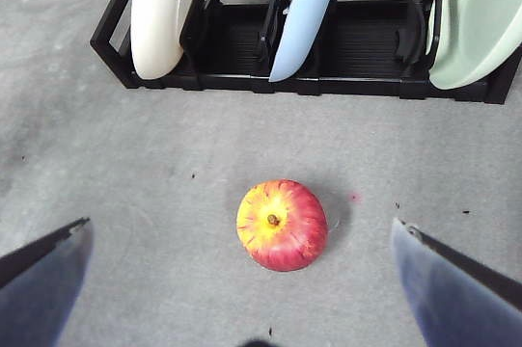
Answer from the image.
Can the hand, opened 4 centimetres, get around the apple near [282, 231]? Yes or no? no
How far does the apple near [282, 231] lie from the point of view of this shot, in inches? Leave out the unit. 12.8
